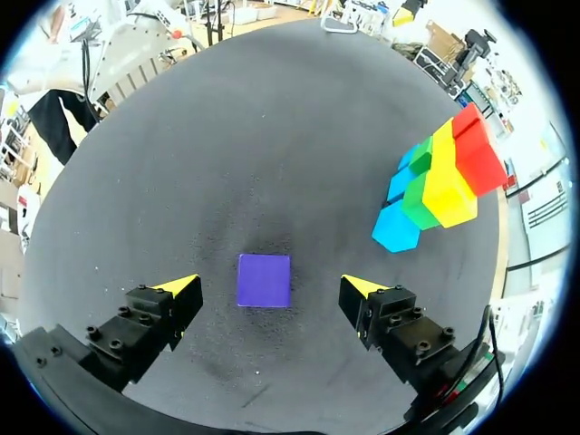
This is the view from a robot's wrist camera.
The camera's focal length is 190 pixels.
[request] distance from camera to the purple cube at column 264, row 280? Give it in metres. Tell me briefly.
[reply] The purple cube at column 264, row 280 is at a depth of 0.097 m.
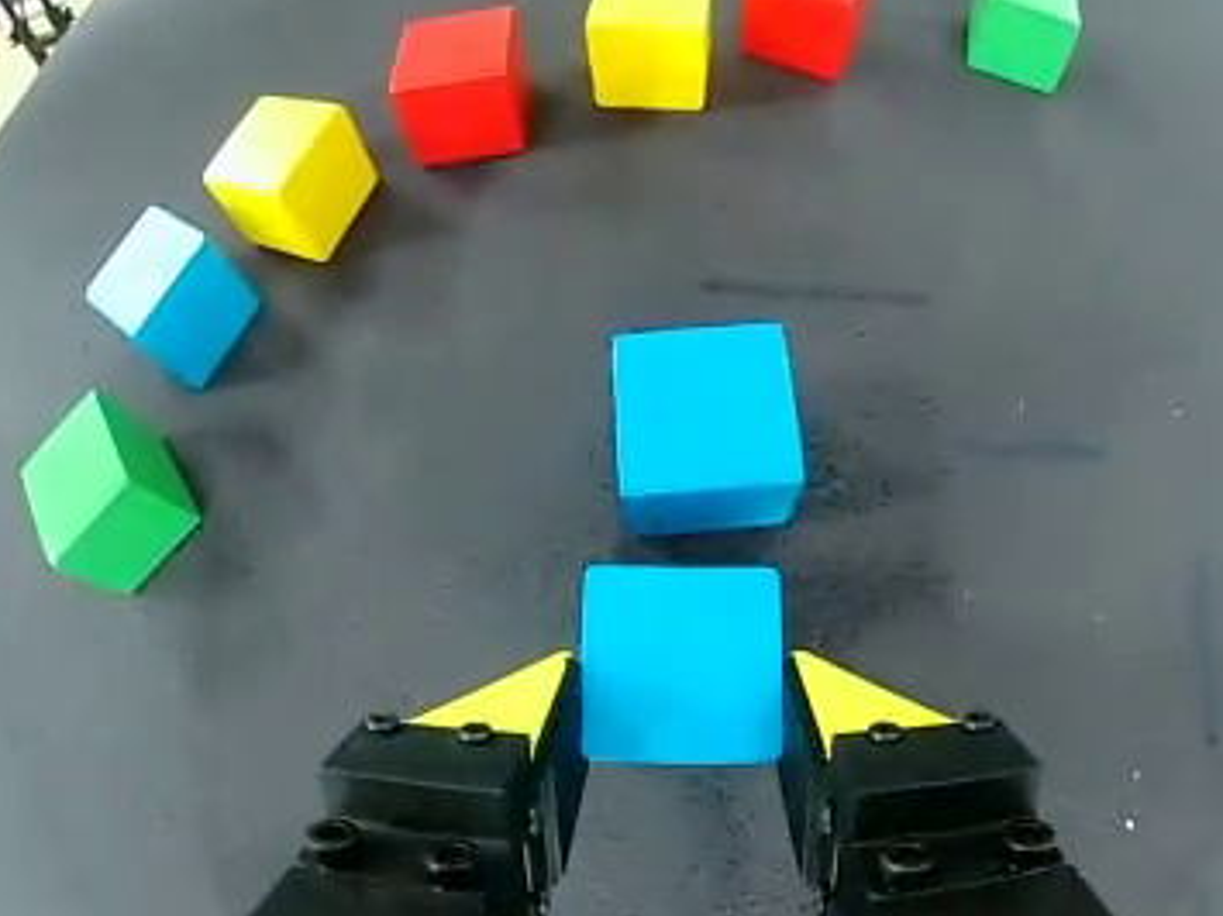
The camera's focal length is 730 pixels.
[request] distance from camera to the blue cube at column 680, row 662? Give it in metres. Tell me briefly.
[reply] The blue cube at column 680, row 662 is at a depth of 0.097 m.
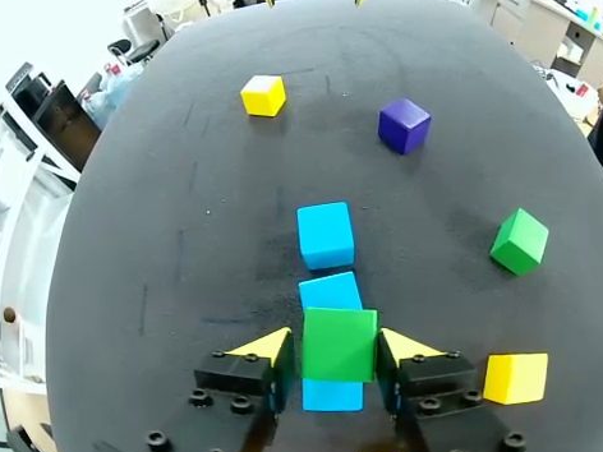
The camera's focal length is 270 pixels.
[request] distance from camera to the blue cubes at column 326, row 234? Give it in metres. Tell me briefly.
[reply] The blue cubes at column 326, row 234 is at a depth of 0.153 m.
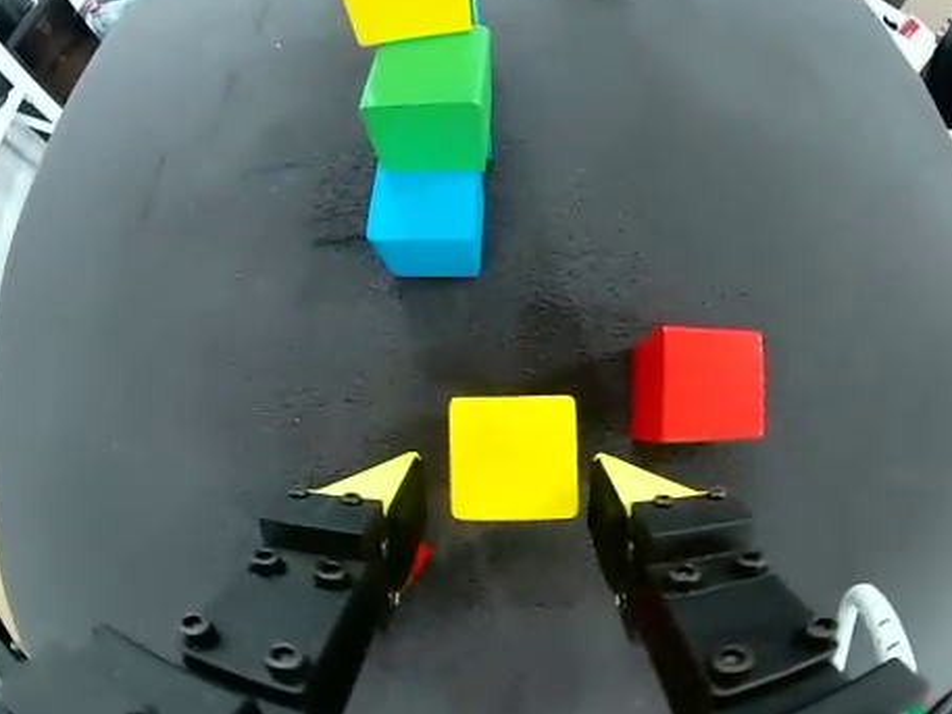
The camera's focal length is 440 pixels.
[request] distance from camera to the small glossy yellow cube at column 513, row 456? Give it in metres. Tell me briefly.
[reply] The small glossy yellow cube at column 513, row 456 is at a depth of 0.098 m.
